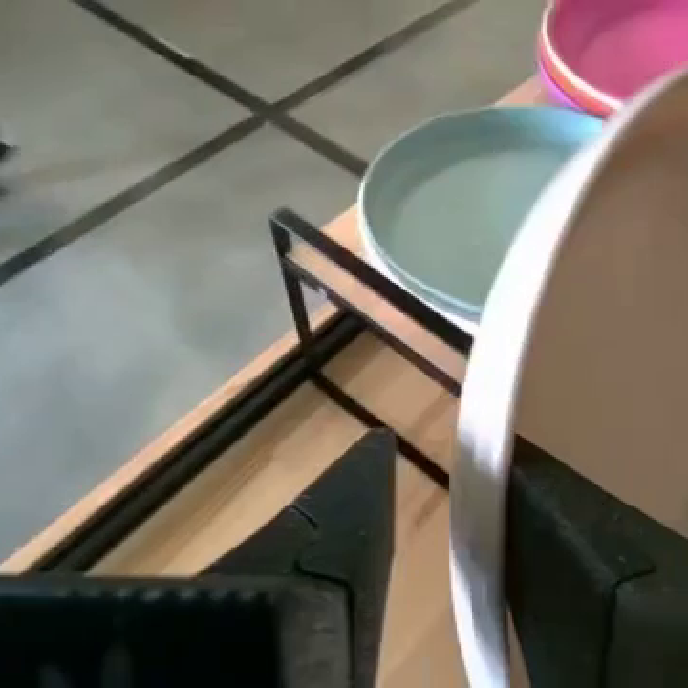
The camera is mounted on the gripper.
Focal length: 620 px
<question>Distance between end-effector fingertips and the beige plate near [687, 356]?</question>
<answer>3.3 in.</answer>
